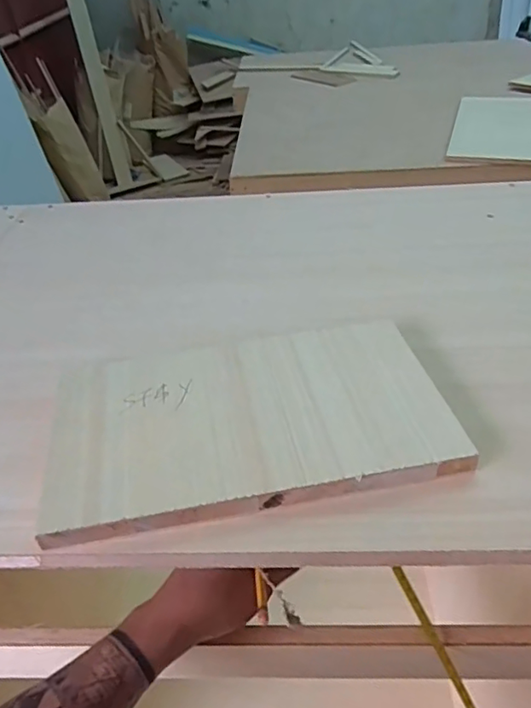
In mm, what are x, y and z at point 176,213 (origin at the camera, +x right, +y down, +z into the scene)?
(-115, -181, 728)

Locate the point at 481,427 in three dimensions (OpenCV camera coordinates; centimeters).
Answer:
(15.9, 5.4, 41.8)

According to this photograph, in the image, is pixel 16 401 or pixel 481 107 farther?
pixel 481 107

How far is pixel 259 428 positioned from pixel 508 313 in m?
0.280

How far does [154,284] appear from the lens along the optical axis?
2.048 feet

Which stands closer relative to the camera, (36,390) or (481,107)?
(36,390)

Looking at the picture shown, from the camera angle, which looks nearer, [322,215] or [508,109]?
[322,215]

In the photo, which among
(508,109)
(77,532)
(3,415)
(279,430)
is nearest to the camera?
(77,532)

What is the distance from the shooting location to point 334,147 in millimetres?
2174

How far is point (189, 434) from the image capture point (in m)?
0.415

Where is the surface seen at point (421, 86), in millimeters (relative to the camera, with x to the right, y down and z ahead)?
(686, -1177, 2505)

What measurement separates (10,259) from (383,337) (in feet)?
1.509

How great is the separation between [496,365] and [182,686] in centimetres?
75.5

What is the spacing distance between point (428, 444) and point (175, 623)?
237 millimetres

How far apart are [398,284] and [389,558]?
34.3 cm

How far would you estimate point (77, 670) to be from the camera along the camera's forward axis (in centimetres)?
40.3

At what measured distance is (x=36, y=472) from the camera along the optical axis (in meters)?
0.392

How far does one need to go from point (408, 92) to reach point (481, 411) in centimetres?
238.9

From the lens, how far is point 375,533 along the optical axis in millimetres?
362

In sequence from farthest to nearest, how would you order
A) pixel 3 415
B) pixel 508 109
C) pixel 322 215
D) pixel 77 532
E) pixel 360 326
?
1. pixel 508 109
2. pixel 322 215
3. pixel 360 326
4. pixel 3 415
5. pixel 77 532

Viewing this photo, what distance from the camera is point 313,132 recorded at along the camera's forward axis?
7.499 feet

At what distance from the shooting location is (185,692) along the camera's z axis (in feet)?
2.965

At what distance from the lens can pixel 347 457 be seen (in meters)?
0.389
